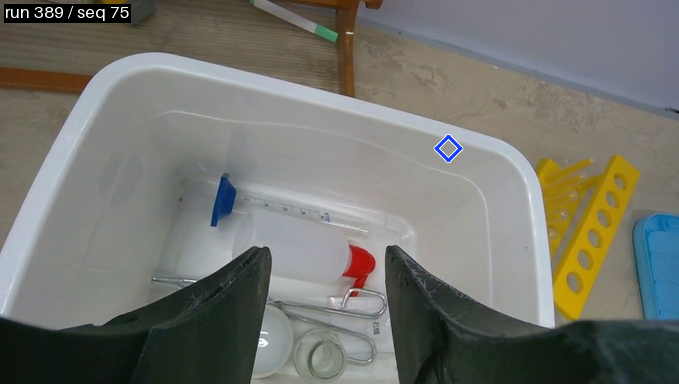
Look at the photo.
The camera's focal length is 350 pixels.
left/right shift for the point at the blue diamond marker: 0.091 m right
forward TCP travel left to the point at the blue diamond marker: 0.131 m
